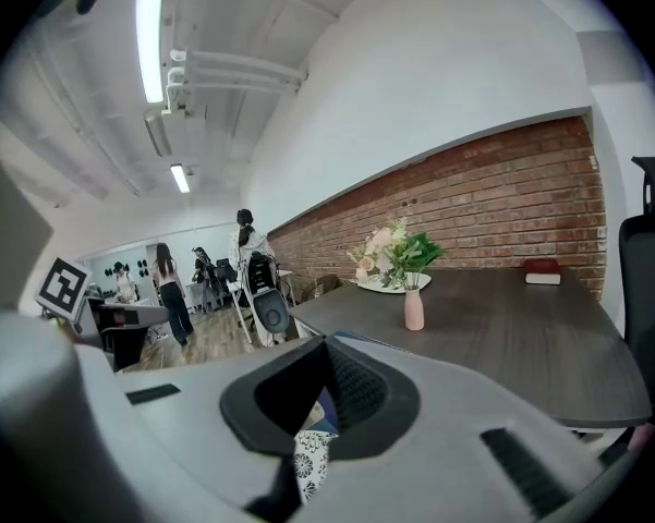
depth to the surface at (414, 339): 412 millimeters
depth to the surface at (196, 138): 1482 millimeters
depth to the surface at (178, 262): 3468 millimeters
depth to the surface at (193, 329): 2346 millimeters
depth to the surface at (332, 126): 1070 millimeters
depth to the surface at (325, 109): 1058 millimeters
